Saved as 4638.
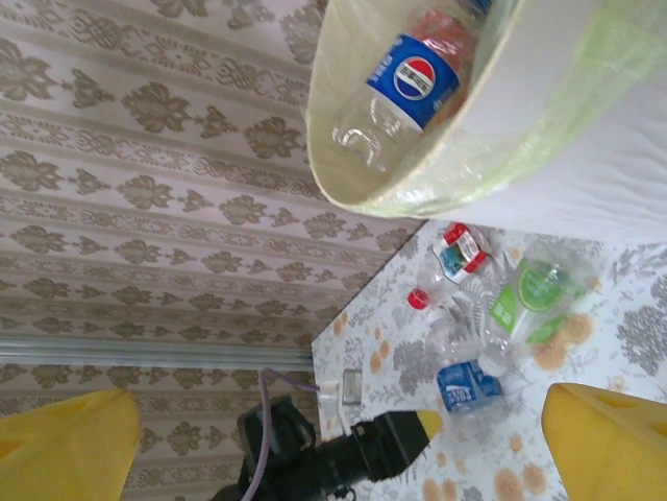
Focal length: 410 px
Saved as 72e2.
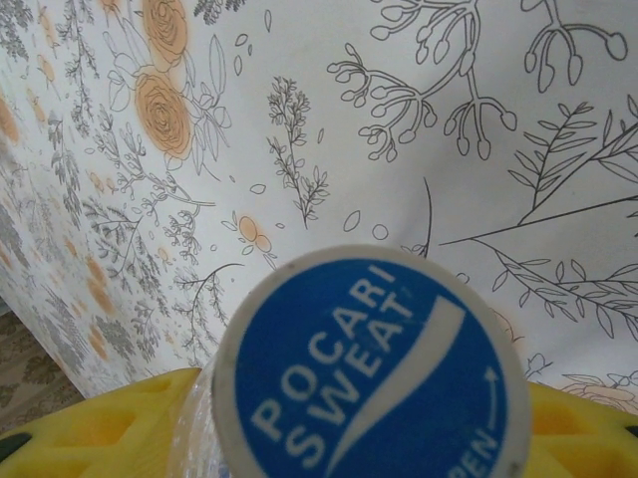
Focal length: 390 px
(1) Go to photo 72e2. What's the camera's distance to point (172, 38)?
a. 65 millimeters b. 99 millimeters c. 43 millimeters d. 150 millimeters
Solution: d.
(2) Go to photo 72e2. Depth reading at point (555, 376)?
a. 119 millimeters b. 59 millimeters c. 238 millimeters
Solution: a.
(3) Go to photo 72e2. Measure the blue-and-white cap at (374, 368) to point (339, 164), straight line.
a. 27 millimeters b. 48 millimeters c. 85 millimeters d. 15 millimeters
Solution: c.
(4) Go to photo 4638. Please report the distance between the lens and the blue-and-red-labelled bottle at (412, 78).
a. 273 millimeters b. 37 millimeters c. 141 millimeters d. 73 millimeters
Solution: a.
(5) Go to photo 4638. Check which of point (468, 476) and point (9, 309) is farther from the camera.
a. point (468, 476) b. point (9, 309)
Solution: b.
